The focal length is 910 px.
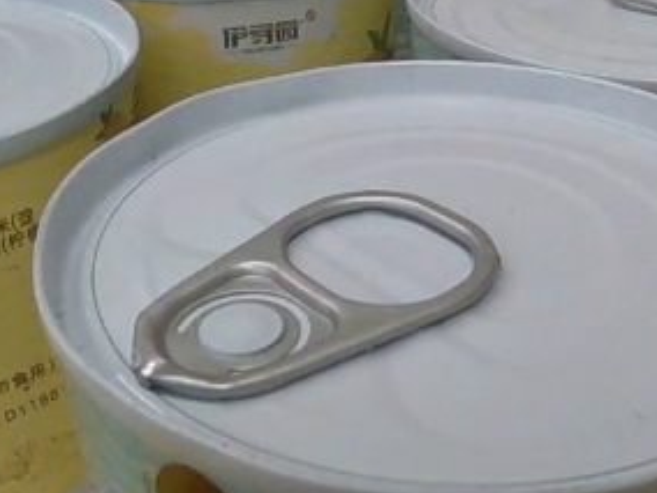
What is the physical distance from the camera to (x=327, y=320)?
0.231 ft

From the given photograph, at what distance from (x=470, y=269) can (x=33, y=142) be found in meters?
0.054

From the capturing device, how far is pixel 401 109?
0.343 ft

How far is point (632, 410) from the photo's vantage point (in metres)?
0.060

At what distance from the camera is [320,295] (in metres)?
0.073

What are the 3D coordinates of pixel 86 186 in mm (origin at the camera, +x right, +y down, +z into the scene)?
(-23, -6, 89)

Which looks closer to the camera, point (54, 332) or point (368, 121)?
point (54, 332)

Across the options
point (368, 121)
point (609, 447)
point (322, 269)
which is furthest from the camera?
point (368, 121)

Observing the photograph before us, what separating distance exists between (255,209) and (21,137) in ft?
0.105

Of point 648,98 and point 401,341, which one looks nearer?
point 401,341

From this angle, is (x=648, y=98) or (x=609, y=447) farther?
(x=648, y=98)

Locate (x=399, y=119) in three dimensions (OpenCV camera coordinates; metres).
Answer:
(0.008, -0.014, 0.102)

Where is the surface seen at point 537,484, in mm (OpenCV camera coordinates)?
(13, 15, 54)

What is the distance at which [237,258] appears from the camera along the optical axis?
78 mm

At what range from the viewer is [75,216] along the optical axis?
0.085m

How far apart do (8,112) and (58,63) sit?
1.6 centimetres

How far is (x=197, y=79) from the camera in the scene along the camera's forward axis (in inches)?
5.90

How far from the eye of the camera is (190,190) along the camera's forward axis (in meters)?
0.090

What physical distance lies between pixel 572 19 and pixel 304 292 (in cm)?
8.2

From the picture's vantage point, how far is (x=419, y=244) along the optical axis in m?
0.080

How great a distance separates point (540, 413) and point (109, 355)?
0.105 feet

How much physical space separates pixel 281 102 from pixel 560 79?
32mm

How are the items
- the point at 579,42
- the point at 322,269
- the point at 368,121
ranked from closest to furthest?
the point at 322,269 → the point at 368,121 → the point at 579,42
